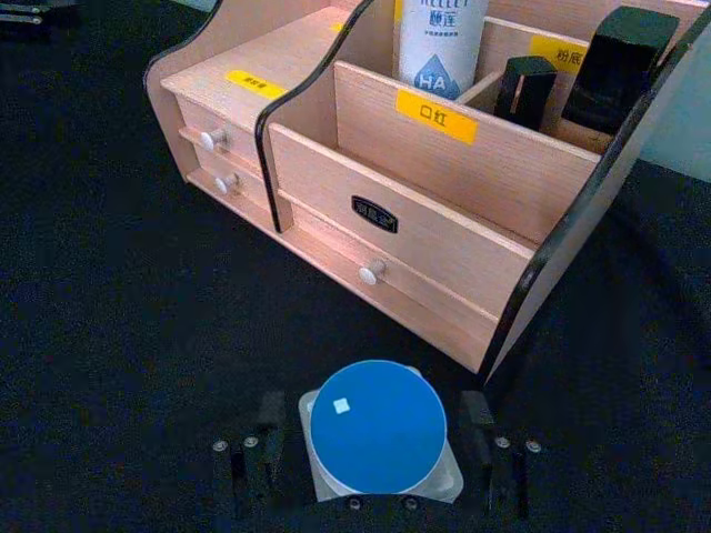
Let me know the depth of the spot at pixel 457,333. 250 mm
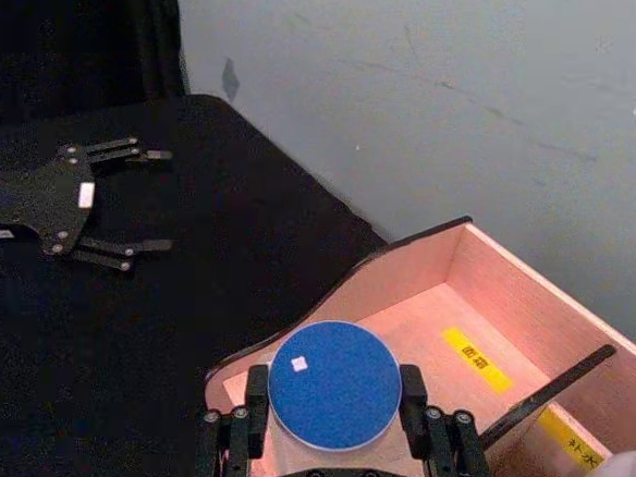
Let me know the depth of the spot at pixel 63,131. 646 mm
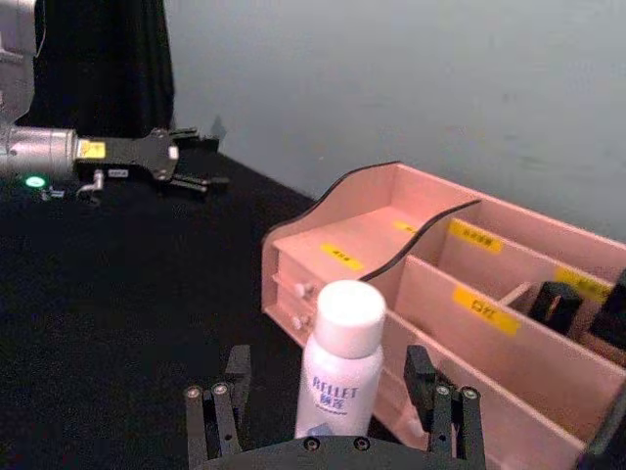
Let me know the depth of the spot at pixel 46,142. 368 mm
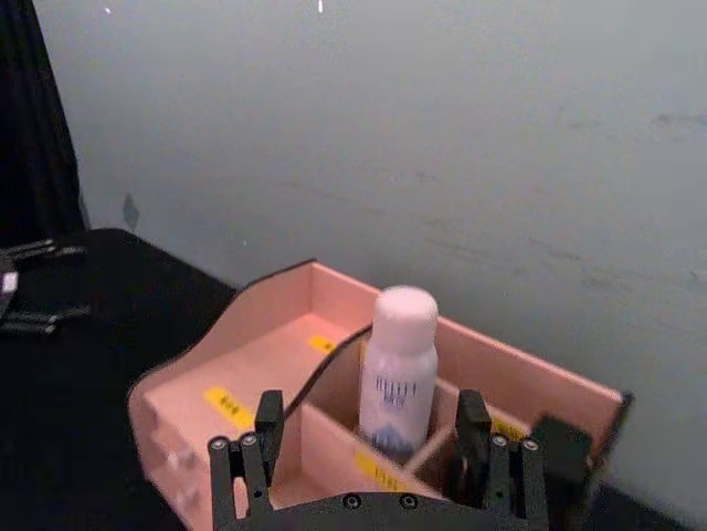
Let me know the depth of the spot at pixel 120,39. 653 mm
